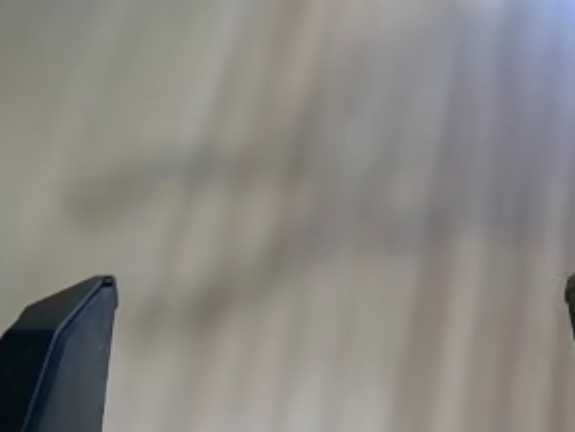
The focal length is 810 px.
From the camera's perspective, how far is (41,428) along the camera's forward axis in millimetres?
89

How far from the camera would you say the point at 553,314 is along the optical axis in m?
0.243

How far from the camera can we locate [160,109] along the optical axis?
11.34 inches

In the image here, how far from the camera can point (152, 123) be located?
28.5cm

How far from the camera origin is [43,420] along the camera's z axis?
0.090m

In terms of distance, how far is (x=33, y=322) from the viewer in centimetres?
10.7
